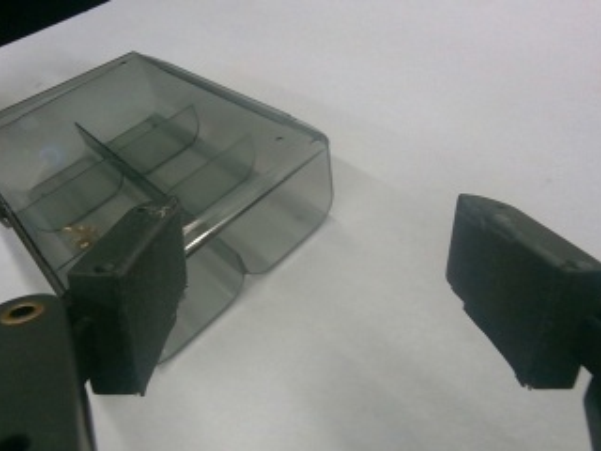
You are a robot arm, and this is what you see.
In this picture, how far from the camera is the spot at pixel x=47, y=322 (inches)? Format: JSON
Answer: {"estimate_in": 2.5}
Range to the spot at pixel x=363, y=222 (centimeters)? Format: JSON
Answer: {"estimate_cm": 20.8}
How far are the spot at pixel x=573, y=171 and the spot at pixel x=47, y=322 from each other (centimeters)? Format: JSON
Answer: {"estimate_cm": 23.6}
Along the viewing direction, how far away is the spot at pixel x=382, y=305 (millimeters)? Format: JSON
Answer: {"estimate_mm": 175}
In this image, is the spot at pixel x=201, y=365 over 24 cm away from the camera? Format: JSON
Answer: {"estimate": false}
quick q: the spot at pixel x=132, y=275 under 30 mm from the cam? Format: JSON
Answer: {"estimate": false}
